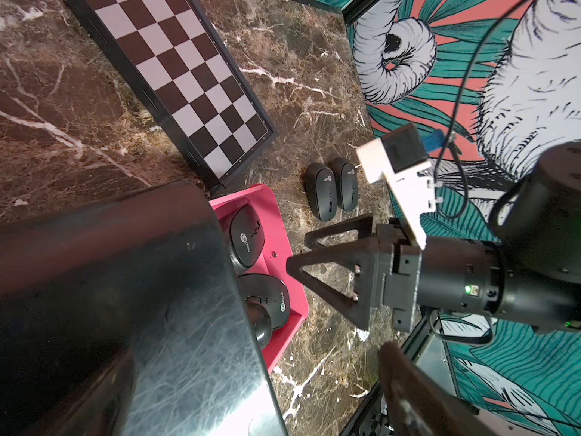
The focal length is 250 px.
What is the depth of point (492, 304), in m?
0.175
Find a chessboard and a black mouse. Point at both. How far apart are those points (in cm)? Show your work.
Chessboard: pixel (158, 39), depth: about 27.8 cm
Black mouse: pixel (320, 183), depth: about 42.1 cm
Offset in the image plane: about 25.2 cm
Depth offset = 42.1 - 27.8 = 14.3 cm
Total distance = sqrt(offset in the image plane^2 + depth offset^2) = sqrt(25.2^2 + 14.3^2) = 29.0 cm
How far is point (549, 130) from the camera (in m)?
0.439
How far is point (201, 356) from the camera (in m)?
0.115
